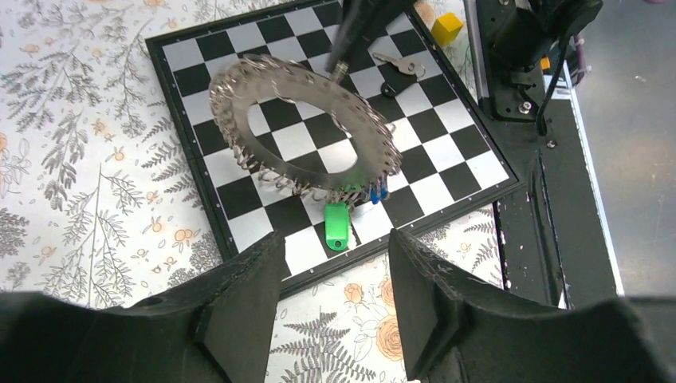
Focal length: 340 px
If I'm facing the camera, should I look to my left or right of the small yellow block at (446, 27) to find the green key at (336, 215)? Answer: Right.
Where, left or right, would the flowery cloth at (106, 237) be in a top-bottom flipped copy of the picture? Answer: Left.
